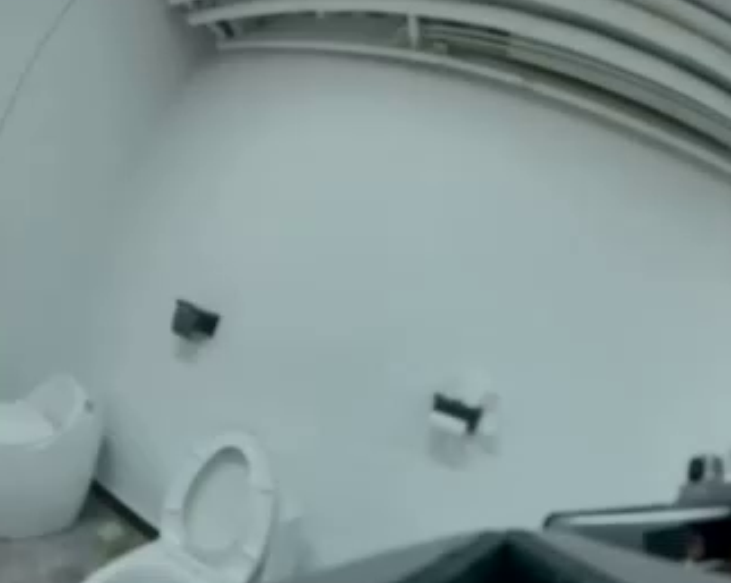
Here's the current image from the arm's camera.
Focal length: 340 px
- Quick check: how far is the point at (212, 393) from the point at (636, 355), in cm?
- About 167.8 centimeters apart.
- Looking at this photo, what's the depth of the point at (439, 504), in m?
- The camera is 1.028 meters from the point at (439, 504).
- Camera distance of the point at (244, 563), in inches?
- Approximately 31.9 inches.
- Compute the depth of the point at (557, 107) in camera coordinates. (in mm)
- Looks like 1367 millimeters.
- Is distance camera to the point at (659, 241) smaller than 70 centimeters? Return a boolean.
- False
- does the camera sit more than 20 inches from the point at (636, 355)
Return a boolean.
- True
